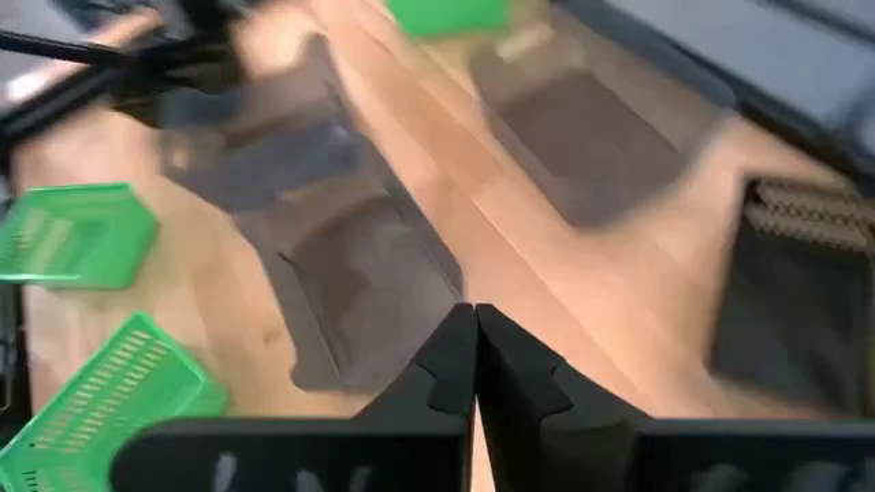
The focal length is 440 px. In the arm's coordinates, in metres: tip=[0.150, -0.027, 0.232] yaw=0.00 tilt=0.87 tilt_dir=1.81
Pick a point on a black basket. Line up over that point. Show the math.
Black basket: at (795, 319)
Going straight down, the gripper lands at: (543, 421)
Error right in the image ≈ 0.181 m
Error up in the image ≈ 0.062 m
Image right, in the arm's axes = (cos(yaw), sin(yaw)) = (cos(0.00), sin(0.00)) = (1.000, 0.000)
Image up, in the arm's axes = (-sin(yaw), cos(yaw)) = (0.000, 1.000)
Move = error right × image right + error up × image up = 0.181 × (1.000, 0.000) + 0.062 × (0.000, 1.000) = (0.181, 0.062) m
Goal = tip + move = (0.150, -0.027) + (0.181, 0.062) = (0.331, 0.035) m
Distance to move = √(0.181² + 0.062²) = 0.191 m
Lined up already (within 0.02 m)? 0.191 ≥ 0.02, so no
